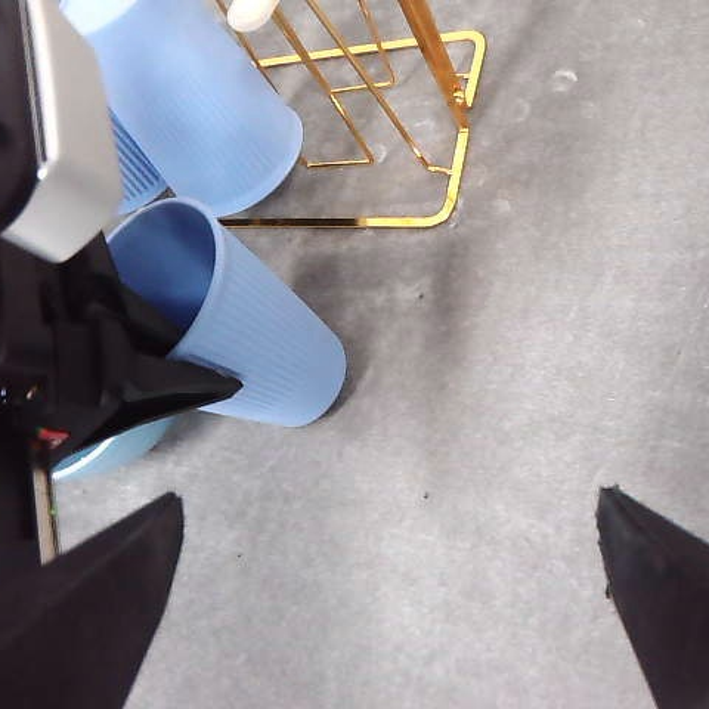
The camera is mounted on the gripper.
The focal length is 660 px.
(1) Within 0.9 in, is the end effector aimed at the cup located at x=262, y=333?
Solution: no
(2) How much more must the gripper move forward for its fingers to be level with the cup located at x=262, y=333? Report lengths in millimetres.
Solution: 136 mm forward.
